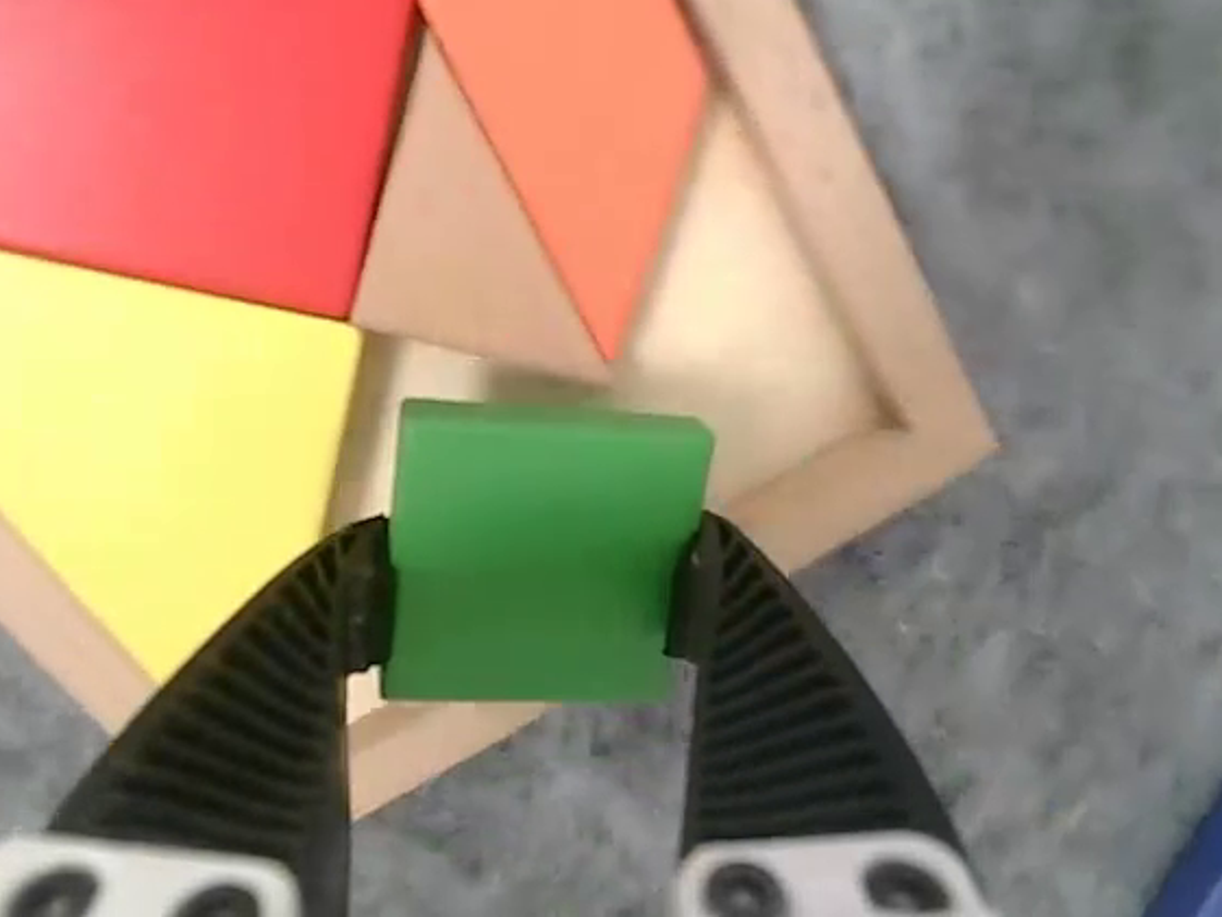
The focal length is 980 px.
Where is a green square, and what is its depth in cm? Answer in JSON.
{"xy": [541, 523], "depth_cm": 10.9}
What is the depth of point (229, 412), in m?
0.120
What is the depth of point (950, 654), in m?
0.156
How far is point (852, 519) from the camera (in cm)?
13.7
